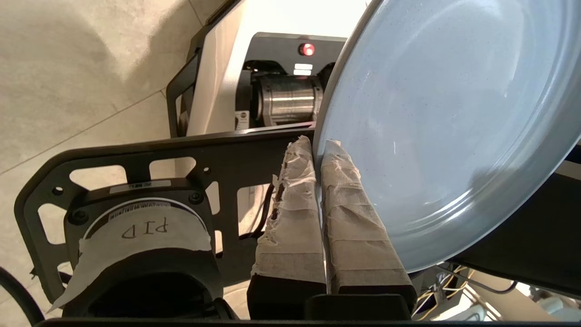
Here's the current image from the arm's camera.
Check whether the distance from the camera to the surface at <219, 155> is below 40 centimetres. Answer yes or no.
yes
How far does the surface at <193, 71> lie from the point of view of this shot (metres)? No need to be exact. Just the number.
0.60
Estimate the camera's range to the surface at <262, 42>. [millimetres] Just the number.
599
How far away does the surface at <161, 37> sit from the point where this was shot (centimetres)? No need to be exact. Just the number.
74
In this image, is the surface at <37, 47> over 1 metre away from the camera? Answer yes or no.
no
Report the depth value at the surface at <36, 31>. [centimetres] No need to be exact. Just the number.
65
